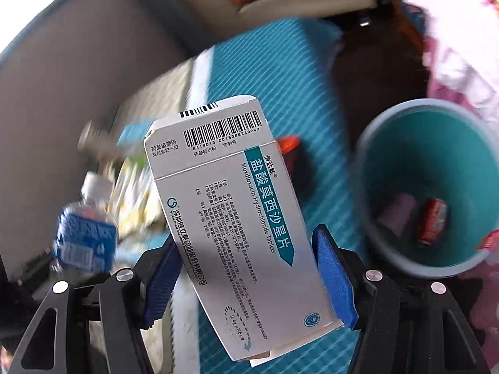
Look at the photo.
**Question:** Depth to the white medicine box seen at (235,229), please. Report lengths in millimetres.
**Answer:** The camera is 104 millimetres from the white medicine box seen at (235,229).

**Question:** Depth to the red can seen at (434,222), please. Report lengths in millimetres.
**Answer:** The camera is 331 millimetres from the red can seen at (434,222).

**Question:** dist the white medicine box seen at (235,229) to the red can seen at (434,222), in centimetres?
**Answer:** Best guess: 41.7 centimetres.

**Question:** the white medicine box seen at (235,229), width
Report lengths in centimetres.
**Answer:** My estimate is 6.0 centimetres.

